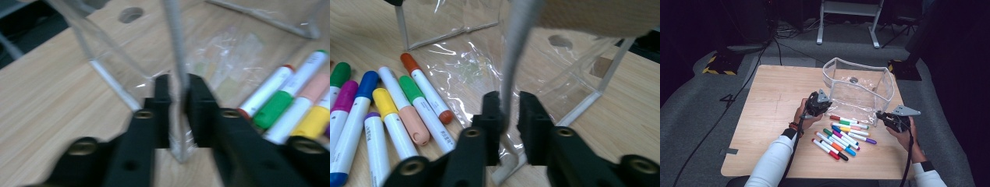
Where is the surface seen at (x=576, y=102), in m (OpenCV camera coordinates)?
(0.114, 0.012, 0.235)

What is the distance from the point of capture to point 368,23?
31.3cm

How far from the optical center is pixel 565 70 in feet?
0.919

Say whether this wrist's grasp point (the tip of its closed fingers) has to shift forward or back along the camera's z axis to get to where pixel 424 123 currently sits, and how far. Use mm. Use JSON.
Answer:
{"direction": "forward", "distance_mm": 65}

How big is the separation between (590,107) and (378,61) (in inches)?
12.22

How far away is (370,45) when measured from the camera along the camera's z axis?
271mm

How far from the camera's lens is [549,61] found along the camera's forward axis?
11.49 inches

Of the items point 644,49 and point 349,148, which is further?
point 644,49

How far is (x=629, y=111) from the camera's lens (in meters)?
0.234

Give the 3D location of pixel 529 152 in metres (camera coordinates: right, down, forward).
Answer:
(0.016, 0.028, 0.079)

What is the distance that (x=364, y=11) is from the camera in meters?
0.339

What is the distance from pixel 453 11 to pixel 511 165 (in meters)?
0.350

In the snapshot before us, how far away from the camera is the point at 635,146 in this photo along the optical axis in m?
0.199

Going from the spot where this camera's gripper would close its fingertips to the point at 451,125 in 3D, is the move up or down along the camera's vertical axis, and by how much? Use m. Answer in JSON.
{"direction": "down", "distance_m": 0.030}

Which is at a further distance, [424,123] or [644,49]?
[644,49]

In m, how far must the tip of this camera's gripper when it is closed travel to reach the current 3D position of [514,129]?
0.093

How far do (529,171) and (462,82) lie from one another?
0.140m

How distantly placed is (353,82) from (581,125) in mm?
282

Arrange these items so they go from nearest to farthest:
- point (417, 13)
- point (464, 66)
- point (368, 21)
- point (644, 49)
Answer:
point (464, 66) → point (368, 21) → point (417, 13) → point (644, 49)

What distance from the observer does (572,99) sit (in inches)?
9.40

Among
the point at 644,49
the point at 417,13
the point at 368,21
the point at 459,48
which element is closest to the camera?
the point at 459,48

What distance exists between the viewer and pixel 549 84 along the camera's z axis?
25.4 centimetres

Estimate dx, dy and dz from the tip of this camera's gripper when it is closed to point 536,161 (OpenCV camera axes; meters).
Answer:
(0.011, 0.025, -0.033)

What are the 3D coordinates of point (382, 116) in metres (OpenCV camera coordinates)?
(-0.118, 0.024, 0.177)

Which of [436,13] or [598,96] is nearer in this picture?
[598,96]

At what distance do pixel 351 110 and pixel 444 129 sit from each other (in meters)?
0.101

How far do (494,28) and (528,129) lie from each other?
0.310 meters
